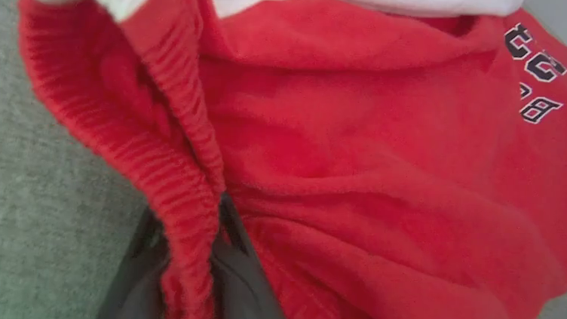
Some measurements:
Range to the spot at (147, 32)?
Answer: It's 6.1 centimetres away.
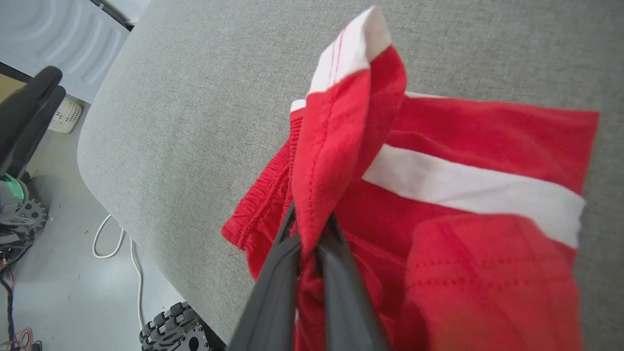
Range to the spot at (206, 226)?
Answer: It's 21.0 centimetres away.
